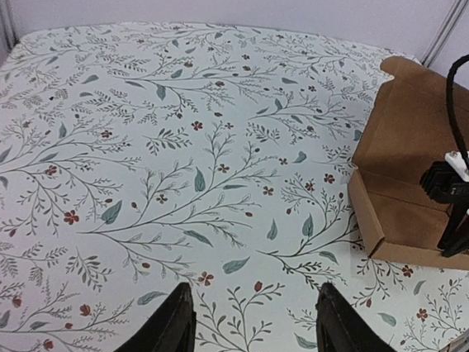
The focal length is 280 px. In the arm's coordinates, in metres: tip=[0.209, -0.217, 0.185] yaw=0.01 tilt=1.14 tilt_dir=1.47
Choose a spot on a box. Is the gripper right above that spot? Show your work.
Box: at (407, 136)
Spot straight below the gripper: (209, 328)
Error right in the picture ≈ 0.219 m
Error up in the picture ≈ 0.206 m
Picture right, in the arm's axes = (cos(yaw), sin(yaw)) = (cos(0.01), sin(0.01)) = (1.000, 0.010)
Picture up, in the arm's axes = (-sin(yaw), cos(yaw)) = (-0.010, 1.000)
Move = error right × picture right + error up × picture up = 0.219 × (1.000, 0.010) + 0.206 × (-0.010, 1.000) = (0.217, 0.208) m
New position = tip + move = (0.209, -0.217) + (0.217, 0.208) = (0.426, -0.009) m
Distance to move = √(0.217² + 0.208²) = 0.301 m
Lined up (within 0.02 m)? 0.301 ≥ 0.02, so no
